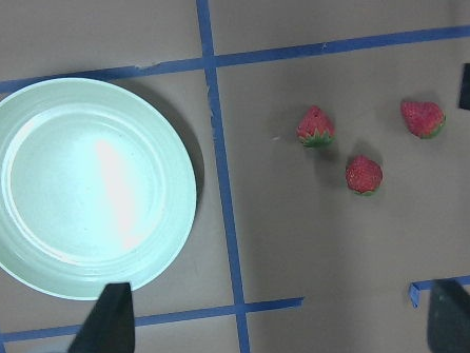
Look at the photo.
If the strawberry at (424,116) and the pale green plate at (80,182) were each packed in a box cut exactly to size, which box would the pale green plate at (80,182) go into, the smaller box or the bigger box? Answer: The bigger box
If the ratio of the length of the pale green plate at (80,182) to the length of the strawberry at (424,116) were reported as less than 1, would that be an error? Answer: Yes
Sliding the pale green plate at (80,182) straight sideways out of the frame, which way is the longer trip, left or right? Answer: Right
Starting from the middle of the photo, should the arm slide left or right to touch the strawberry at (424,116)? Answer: Right
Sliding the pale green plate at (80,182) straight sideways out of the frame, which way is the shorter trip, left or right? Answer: Left
